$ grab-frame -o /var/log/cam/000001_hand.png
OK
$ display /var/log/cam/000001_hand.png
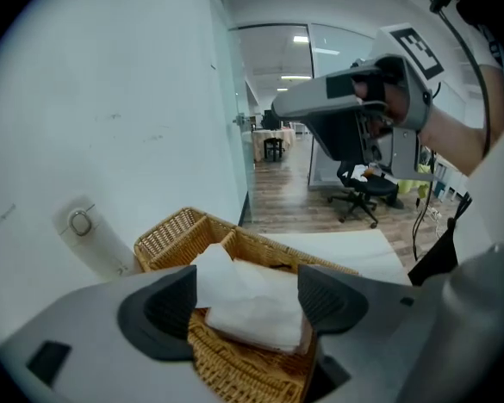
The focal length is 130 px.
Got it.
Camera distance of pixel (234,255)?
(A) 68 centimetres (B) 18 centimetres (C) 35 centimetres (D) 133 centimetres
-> B
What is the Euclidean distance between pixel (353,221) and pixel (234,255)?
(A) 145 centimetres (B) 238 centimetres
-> A
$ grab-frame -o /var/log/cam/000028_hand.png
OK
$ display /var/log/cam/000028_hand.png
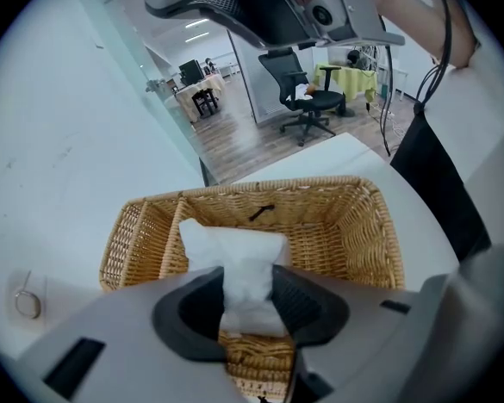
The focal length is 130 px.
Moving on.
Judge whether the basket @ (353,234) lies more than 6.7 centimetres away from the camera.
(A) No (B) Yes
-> B
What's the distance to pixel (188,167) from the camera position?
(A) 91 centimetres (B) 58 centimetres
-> A
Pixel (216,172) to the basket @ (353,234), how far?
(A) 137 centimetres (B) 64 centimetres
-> A
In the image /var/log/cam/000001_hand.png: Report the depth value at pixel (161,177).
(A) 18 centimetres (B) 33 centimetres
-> B
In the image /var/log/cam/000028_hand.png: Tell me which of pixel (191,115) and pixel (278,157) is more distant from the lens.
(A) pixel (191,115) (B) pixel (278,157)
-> A
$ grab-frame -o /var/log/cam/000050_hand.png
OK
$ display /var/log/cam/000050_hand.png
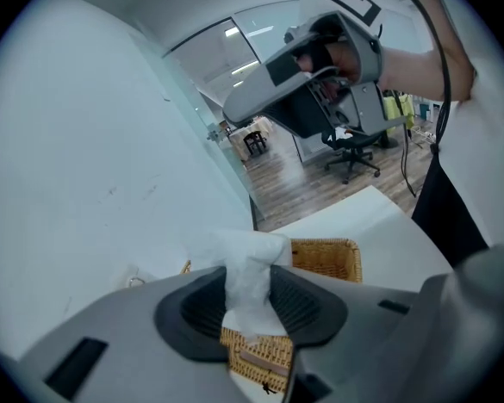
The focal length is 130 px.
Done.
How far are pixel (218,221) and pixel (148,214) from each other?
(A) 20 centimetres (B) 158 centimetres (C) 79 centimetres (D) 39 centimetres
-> D
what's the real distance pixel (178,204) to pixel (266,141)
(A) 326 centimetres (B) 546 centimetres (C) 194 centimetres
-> A
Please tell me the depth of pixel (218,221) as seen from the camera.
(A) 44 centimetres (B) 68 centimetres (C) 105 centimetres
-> B
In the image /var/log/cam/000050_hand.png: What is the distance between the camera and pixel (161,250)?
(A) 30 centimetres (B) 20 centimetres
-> A
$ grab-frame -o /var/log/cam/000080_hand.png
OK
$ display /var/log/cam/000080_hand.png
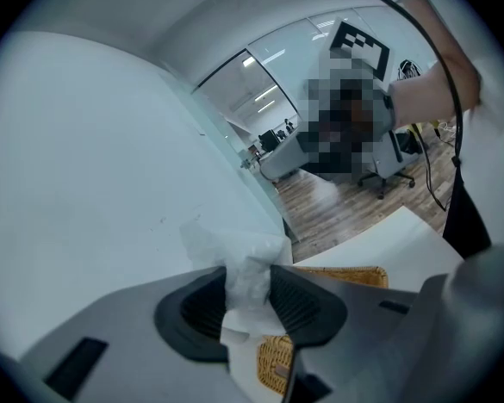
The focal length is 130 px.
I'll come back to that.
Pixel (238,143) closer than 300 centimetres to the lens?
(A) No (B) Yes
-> B
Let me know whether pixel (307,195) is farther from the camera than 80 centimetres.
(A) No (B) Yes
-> B
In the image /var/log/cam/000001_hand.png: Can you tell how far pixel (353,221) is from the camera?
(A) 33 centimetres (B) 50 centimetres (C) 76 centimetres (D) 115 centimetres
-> D
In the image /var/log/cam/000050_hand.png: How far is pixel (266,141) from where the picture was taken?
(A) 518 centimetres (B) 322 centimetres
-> B
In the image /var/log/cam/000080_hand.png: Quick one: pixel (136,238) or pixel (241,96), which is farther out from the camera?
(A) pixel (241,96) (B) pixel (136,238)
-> A
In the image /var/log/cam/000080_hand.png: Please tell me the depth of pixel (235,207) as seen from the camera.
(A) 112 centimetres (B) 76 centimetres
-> B
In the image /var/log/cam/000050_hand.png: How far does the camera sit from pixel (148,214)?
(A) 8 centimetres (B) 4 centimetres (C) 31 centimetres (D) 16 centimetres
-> C
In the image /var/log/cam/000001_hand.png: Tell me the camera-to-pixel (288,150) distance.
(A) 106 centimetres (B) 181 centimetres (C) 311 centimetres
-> C
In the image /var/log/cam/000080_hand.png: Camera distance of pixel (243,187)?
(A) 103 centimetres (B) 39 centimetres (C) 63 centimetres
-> A
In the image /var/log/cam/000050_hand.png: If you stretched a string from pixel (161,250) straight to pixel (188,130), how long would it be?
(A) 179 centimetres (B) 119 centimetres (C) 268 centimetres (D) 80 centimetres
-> D
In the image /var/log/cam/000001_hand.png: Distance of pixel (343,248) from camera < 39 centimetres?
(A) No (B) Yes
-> B
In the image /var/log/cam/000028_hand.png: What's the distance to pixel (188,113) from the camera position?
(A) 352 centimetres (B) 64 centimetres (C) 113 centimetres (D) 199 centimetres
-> D
